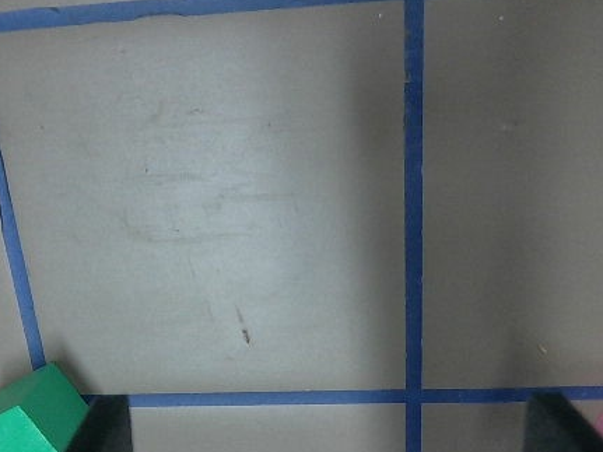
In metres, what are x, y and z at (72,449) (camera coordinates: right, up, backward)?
(-0.042, -0.041, -0.116)

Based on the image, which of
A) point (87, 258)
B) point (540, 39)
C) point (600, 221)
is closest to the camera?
point (540, 39)

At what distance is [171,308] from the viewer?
39.9cm

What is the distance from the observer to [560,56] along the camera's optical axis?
34.1cm

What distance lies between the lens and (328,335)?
0.40 meters

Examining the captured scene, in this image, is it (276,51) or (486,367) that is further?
(486,367)

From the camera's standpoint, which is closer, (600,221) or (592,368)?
(600,221)

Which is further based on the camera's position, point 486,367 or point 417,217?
point 486,367

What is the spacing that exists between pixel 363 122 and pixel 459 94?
52 mm

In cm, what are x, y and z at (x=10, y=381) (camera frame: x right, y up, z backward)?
(-19.2, -10.2, -42.2)

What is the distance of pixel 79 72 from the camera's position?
1.173ft

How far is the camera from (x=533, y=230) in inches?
14.56

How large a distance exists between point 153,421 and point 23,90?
22.2 centimetres

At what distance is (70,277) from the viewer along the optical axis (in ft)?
1.30

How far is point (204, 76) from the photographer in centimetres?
35.4

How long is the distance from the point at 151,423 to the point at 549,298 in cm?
26.1

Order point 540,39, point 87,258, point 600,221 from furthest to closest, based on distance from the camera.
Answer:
point 87,258 > point 600,221 > point 540,39

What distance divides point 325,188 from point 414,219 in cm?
5.3

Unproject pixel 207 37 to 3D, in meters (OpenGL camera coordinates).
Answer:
(-0.050, 0.100, -0.348)

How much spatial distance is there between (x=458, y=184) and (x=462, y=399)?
0.14 meters

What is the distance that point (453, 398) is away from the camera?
406 mm

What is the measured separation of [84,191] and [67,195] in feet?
0.04

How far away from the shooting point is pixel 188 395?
41.7 cm
